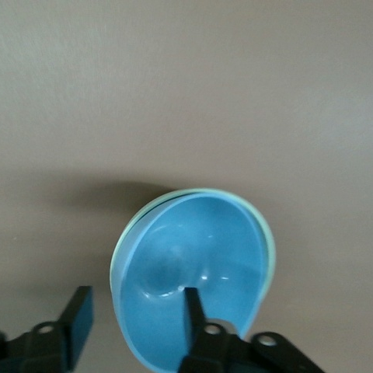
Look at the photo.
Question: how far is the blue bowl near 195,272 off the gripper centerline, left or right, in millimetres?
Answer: 45 millimetres right

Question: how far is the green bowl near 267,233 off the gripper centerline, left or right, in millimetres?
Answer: 104 millimetres right

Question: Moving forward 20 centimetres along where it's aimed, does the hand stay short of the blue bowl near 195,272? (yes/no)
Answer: no

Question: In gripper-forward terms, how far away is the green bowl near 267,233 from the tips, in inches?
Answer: 3.5 inches

